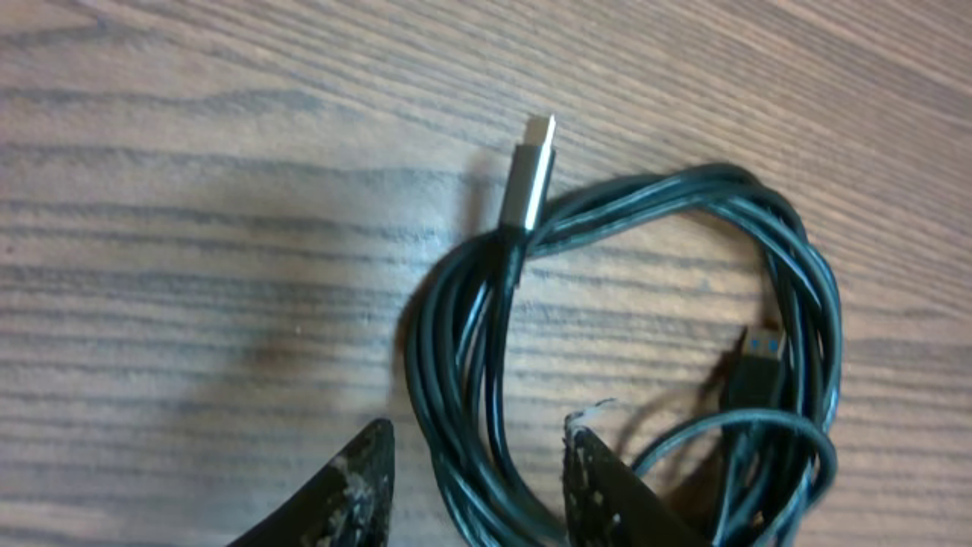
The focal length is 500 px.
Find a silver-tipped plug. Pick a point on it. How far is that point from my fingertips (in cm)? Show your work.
Where the fingertips would meet: pixel (482, 449), depth: about 9.5 cm
Silver-tipped plug: pixel (532, 166), depth: about 12.3 cm
Forward = object depth - fingertip depth = 12.3 - 9.5 = 2.8 cm
Right of the fingertips: about 1.2 cm
Down from the fingertips: about -6.1 cm
Straight-line distance = sqrt(forward^2 + right^2 + down^2) = sqrt(2.8^2 + 1.2^2 + (-6.1)^2) = 6.8 cm
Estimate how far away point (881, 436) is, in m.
0.194
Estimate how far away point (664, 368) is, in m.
0.167
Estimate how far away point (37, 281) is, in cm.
11.9
